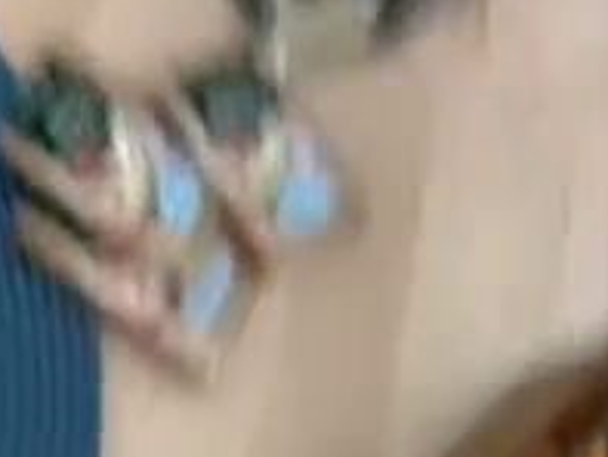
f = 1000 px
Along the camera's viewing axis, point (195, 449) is 29.3 cm out.
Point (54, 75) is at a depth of 31.9 cm.
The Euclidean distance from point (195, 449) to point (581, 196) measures 22.6 cm.
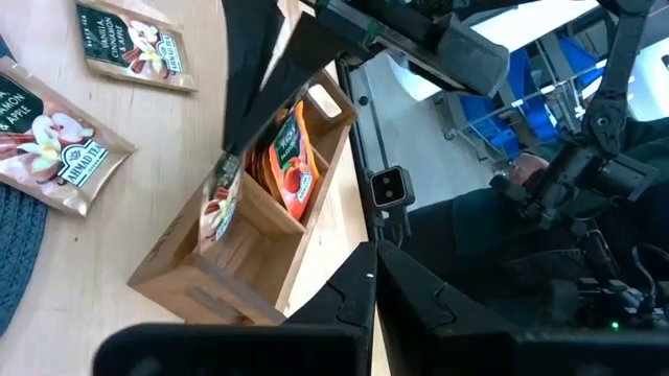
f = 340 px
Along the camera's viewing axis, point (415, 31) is 14.2 cm out.
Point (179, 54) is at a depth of 27.5 cm.
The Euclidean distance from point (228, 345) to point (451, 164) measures 381.0 cm.
